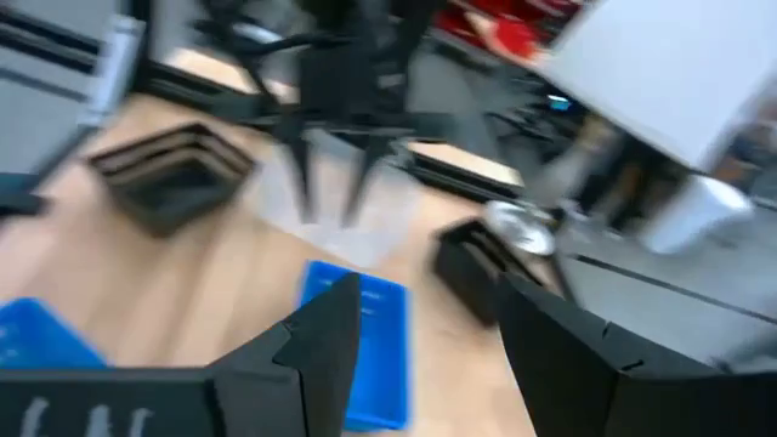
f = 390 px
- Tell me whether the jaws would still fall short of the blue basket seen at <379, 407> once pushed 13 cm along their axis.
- yep
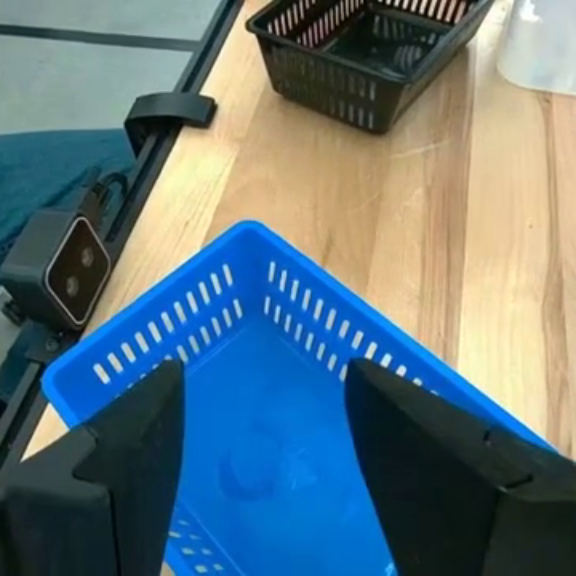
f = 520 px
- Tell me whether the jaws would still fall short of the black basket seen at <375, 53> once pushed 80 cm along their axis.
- nope
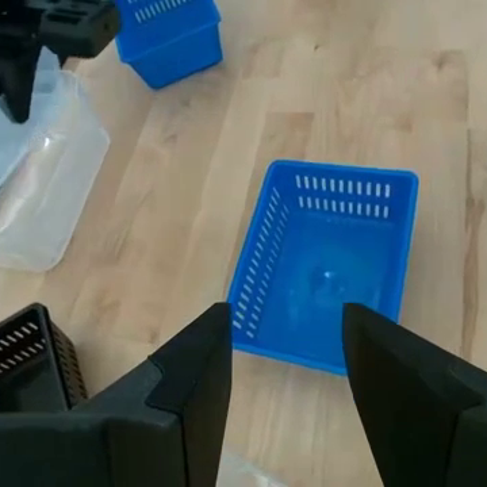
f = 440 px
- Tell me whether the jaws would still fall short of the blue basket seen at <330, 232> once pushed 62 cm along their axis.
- nope
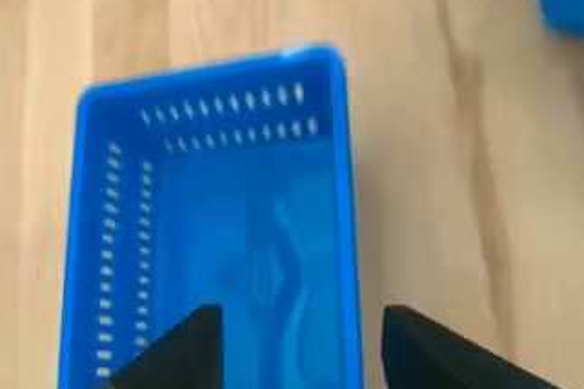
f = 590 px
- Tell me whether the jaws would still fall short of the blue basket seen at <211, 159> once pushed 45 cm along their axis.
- nope
